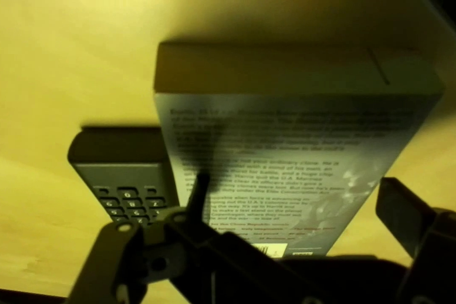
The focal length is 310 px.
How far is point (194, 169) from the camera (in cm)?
15.0
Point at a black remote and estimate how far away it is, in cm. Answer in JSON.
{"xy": [117, 155], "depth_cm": 15.8}
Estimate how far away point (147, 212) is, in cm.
19.3
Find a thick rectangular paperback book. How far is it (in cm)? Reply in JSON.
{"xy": [293, 119], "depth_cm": 12.1}
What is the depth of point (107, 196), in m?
0.179
